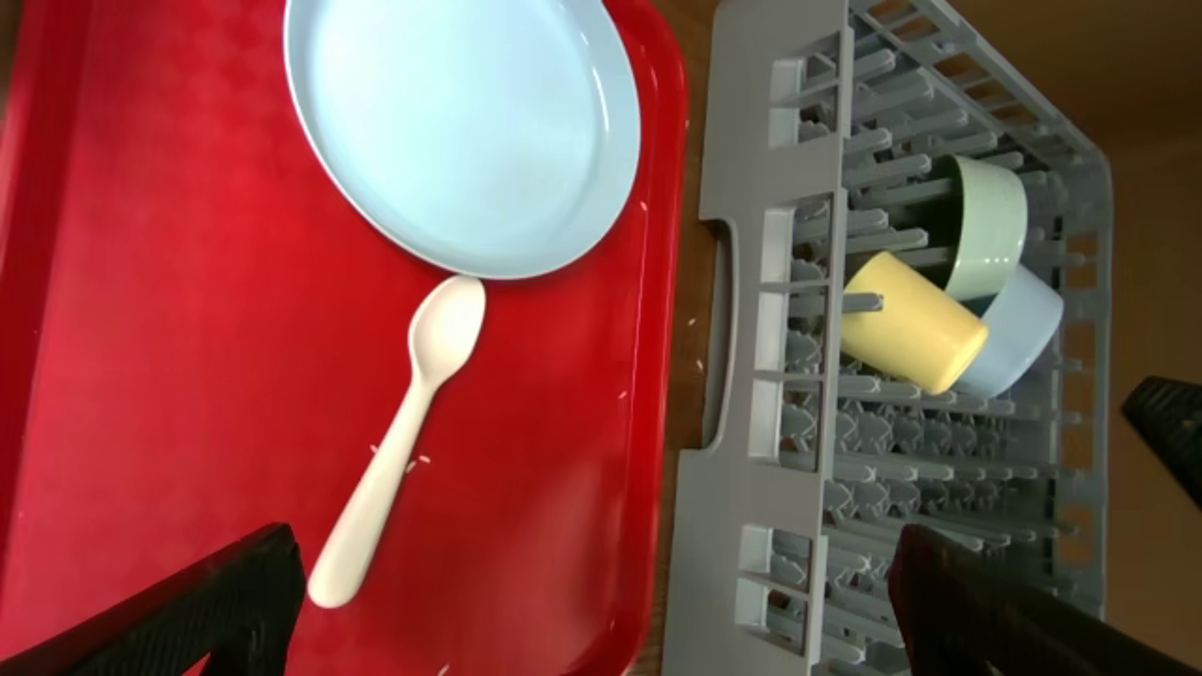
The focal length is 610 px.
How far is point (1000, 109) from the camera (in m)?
0.53
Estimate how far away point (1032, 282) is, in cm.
46.9
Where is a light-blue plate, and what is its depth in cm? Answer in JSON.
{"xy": [464, 96], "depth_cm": 30.7}
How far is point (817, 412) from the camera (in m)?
0.33
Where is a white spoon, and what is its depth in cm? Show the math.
Pixel: (444, 329)
Edge pixels: (333, 607), (465, 278)
Size in the image = √((465 − 333)² + (607 − 278)²) = 354 px
Actual size ≈ 15.8 cm
Depth = focal length × actual size ÷ size in the image = 610 × 15.8 ÷ 354 = 27.2 cm
